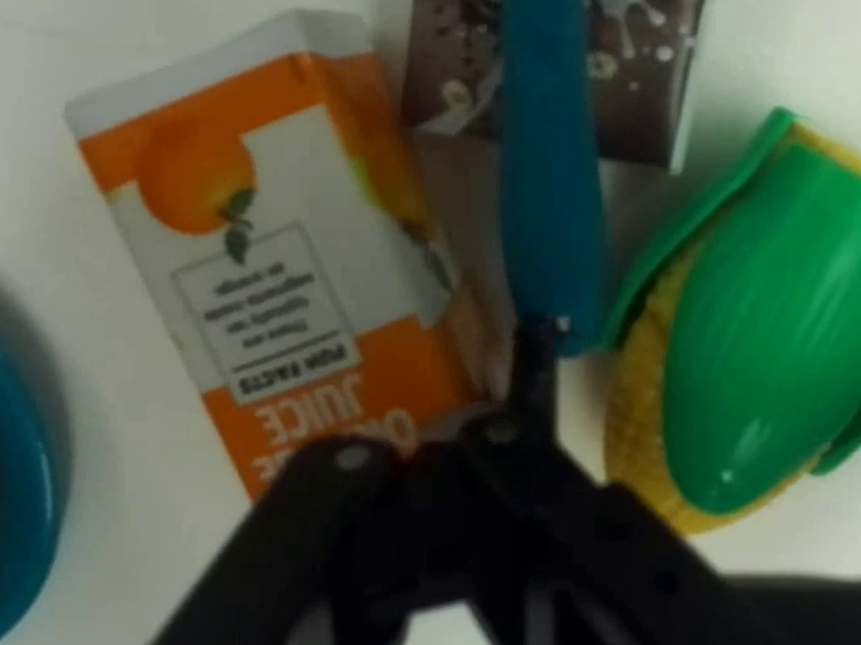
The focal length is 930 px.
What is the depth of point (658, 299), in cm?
14.0
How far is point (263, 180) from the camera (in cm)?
12.7
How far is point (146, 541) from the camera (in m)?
0.197
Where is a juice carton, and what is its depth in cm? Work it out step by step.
Position in the image: (244, 148)
Endpoints: (158, 307), (426, 199)
Size in pixels = √((426 − 158)² + (307 − 199)²) = 289 px
True size ≈ 4.2 cm
Depth = focal length × true size / size in pixels = 930 × 4.2 / 289 = 13.5 cm
